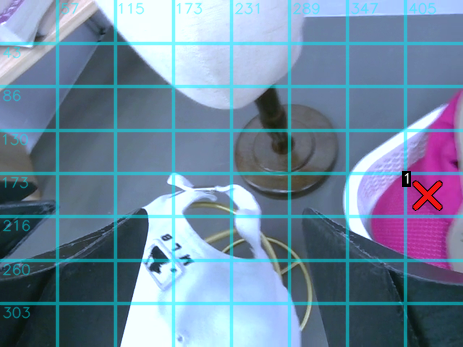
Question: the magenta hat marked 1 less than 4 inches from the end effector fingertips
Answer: no

